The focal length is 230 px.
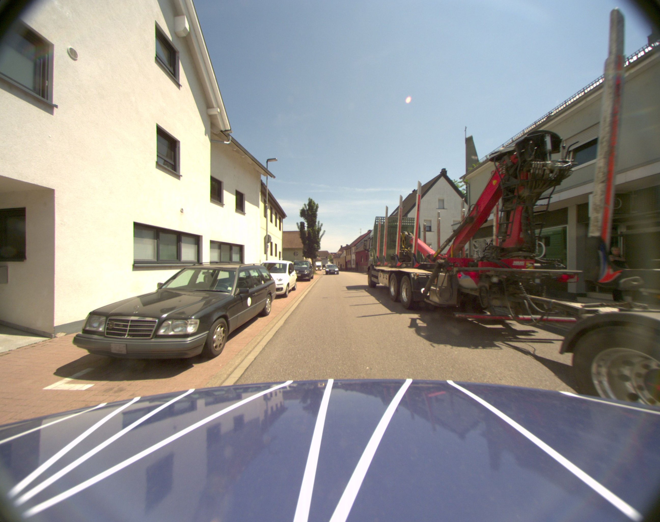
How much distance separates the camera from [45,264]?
13.4ft

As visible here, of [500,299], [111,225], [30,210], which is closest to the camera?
[500,299]

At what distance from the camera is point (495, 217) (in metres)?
5.30

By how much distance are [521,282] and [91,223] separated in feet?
27.2

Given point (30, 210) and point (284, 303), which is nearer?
point (30, 210)

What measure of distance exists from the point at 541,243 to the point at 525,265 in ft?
1.71

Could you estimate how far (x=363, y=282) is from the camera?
58.5 feet

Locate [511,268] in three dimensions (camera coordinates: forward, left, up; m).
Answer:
(4.01, -3.11, -0.08)

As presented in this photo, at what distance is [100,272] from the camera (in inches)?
196

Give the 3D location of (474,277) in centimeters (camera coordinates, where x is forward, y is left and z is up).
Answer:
(442, -273, -27)

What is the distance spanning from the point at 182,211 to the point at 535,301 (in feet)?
30.8

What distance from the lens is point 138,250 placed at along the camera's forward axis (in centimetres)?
615

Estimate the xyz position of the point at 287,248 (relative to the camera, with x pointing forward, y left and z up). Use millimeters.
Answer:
(35689, 6749, 2262)

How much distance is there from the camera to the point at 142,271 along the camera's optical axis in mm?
6014

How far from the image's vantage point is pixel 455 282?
4588 millimetres

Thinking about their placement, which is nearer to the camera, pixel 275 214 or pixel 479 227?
pixel 479 227

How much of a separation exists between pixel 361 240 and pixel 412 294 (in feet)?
167

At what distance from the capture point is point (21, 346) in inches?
160

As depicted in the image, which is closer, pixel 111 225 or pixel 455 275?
pixel 455 275

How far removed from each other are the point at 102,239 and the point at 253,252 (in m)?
9.06

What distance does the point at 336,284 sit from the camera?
16.7m

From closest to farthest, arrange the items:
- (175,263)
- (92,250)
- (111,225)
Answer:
(92,250) → (111,225) → (175,263)

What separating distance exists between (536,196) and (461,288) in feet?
6.91
